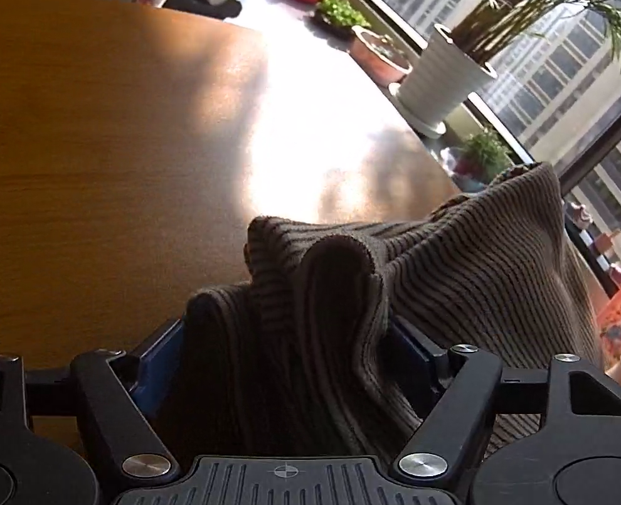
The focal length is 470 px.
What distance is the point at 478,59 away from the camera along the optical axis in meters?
1.73

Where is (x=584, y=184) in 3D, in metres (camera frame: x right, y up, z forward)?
(1.239, 0.285, 1.851)

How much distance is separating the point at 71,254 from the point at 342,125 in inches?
9.52

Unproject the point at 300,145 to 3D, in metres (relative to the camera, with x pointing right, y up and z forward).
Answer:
(-0.006, 0.068, 0.297)

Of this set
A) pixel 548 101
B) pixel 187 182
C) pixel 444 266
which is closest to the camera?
pixel 444 266

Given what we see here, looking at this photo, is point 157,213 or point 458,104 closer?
point 157,213

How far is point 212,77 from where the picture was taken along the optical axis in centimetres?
28.8

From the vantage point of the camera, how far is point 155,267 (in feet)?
0.59

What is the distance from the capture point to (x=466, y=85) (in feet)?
5.76

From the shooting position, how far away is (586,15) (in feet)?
5.32

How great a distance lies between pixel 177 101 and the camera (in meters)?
0.25

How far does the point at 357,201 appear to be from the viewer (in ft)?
0.97

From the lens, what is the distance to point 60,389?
86 mm

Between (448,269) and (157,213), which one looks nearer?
(448,269)

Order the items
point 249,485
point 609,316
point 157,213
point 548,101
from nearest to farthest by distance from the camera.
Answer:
point 249,485 < point 157,213 < point 609,316 < point 548,101

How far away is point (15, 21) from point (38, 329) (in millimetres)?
194

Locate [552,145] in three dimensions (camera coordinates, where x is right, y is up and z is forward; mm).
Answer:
(1105, 463, 1901)

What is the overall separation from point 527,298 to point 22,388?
6.61 inches

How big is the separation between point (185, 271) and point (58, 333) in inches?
2.39

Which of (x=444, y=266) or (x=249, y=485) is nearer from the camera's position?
(x=249, y=485)

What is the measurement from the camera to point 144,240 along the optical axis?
0.18 m

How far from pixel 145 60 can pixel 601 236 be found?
207.8cm

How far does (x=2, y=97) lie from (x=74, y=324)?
0.12 metres
